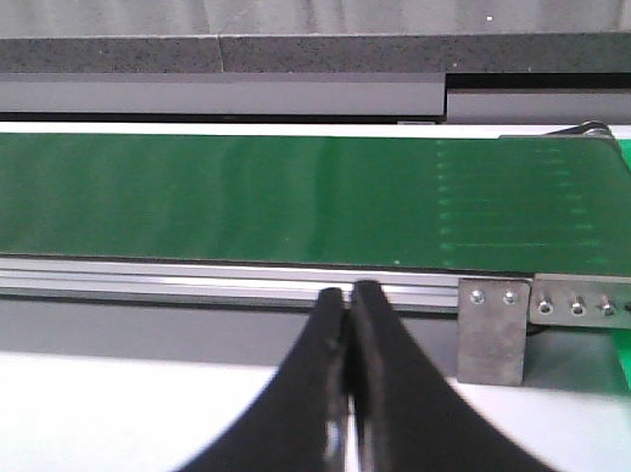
Does a 7 cm opening suffice to grasp the metal bracket at (492,304) across its width? True or false?
Answer: True
